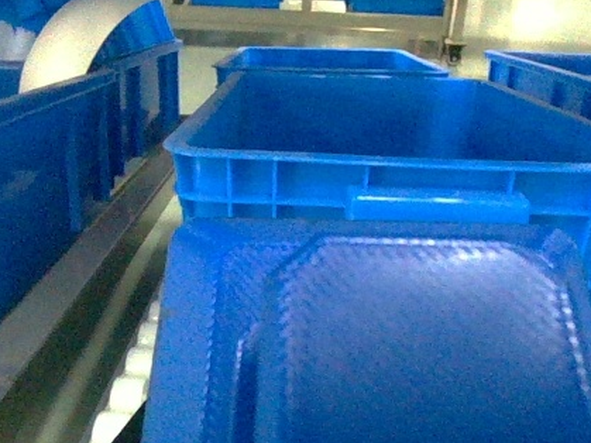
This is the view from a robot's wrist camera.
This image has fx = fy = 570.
> distance the point at (363,294) and the point at (100,174)
(in cm) Just the number.
65.2
> Pick the nearer of the point at (117,158) and the point at (99,76).
point at (99,76)
> What distance separates the point at (129,217) from the camera (cm)? Just the number.
62.5
> What is the depth value of the point at (547,192) (cm)? Just the number.
33.0
> need distance the point at (398,144) to the point at (117,158)
(in cm) Just the number.
36.7
> Need the camera-distance difference: the point at (398,144) minus the point at (363,294). (in cm) Just the number.
66.7
> What is the distance between the camera and the point at (100,174) (cm)? Just the number.
67.8
